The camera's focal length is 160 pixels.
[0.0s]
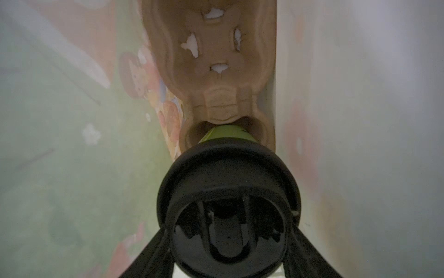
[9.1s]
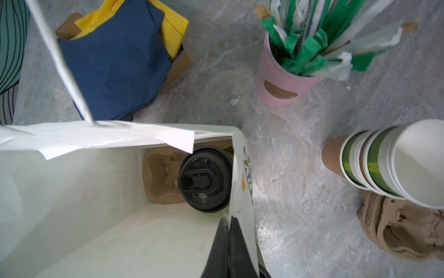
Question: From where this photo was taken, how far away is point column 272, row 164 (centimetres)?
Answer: about 34.2 cm

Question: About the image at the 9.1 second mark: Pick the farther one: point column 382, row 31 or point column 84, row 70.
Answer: point column 84, row 70

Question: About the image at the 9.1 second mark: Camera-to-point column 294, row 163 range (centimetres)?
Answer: about 33.9 cm

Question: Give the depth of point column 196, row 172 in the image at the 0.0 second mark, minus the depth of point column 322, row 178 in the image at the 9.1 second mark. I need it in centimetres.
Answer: -25.0 cm

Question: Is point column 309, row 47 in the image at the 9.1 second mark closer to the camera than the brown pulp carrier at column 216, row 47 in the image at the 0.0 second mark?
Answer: yes

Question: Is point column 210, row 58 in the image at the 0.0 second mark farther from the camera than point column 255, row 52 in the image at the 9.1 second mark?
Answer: no

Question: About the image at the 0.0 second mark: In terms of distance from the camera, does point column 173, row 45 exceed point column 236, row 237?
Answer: yes

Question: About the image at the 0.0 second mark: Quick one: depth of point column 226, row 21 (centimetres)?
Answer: about 15.5 cm

